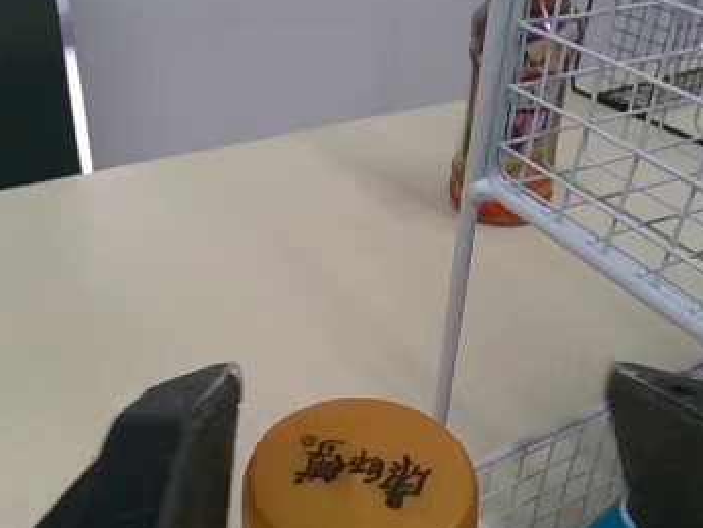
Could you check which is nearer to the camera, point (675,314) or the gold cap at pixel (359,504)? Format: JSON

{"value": "gold cap at pixel (359,504)"}

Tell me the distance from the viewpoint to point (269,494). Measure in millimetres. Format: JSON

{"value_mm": 90}

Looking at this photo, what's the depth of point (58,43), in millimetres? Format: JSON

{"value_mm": 642}

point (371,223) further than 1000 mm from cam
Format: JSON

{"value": false}

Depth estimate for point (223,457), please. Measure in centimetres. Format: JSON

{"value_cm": 9.5}

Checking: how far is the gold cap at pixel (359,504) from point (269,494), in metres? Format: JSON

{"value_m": 0.010}

